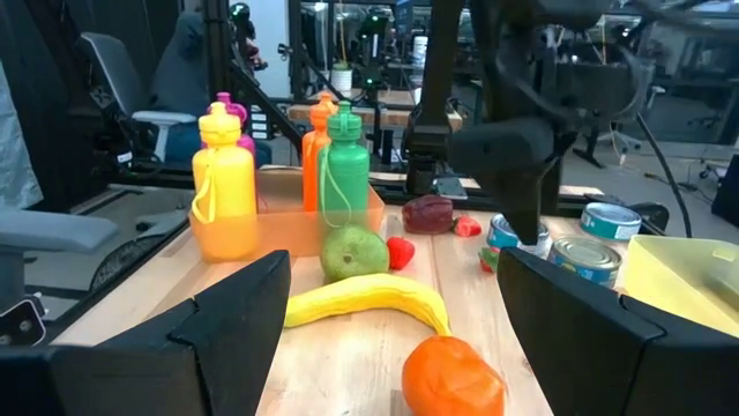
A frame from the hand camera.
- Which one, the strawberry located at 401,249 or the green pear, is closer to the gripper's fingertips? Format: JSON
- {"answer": "green pear"}
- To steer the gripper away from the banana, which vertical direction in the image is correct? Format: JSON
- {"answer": "up"}
